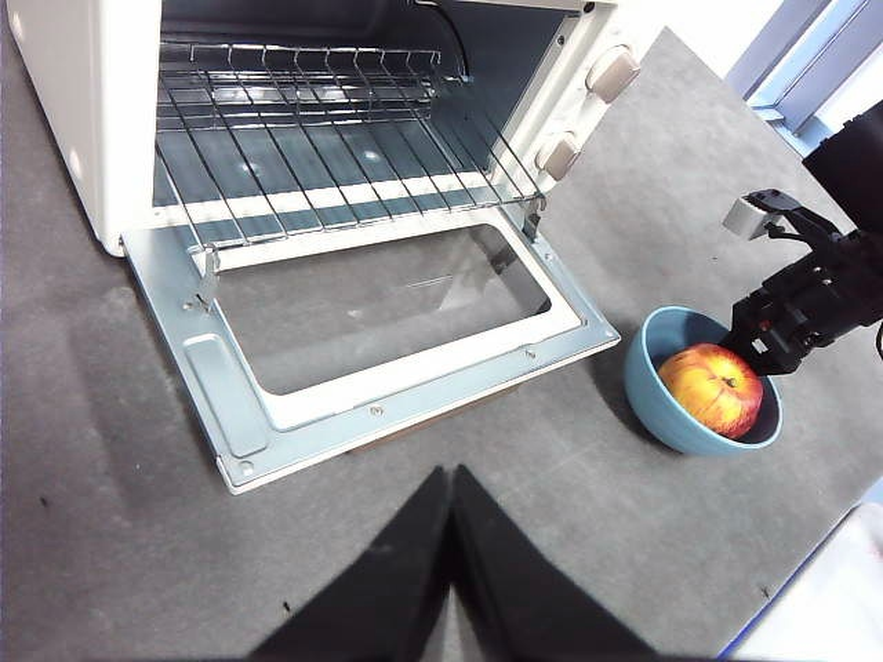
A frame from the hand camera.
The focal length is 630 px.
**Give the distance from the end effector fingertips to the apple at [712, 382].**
36.0cm

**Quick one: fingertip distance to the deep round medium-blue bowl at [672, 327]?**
40.6cm

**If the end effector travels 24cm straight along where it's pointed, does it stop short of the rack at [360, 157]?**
yes

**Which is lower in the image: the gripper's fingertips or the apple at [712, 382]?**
the gripper's fingertips

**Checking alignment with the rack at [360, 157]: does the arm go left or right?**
left

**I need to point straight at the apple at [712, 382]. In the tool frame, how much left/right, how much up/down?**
right 17.9cm and down 11.4cm

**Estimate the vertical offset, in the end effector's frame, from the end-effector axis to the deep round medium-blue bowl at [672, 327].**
down 9.7cm

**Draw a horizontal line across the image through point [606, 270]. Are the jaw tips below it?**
yes

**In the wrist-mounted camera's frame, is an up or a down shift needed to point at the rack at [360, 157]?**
up

